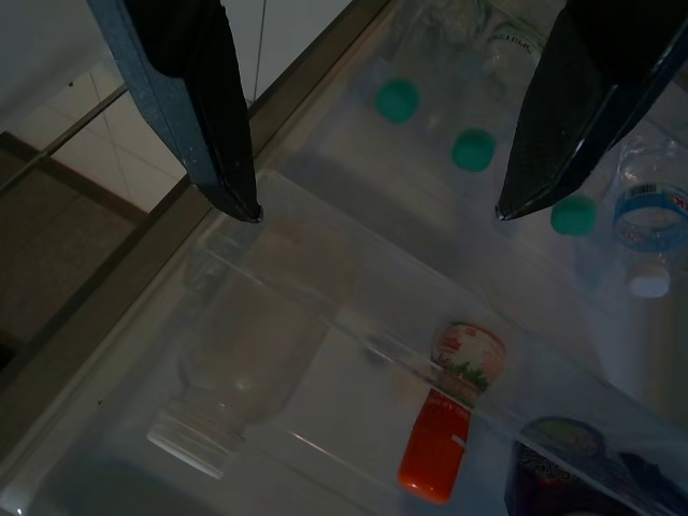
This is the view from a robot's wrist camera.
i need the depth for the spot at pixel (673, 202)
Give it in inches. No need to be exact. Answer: 15 inches
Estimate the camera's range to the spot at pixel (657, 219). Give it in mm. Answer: 385 millimeters
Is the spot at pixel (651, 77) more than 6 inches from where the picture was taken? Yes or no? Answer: No
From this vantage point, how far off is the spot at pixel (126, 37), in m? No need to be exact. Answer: 0.06 meters
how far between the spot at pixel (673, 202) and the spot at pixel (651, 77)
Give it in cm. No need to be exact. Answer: 40 centimeters
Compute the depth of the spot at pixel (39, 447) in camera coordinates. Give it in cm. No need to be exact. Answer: 18 centimeters
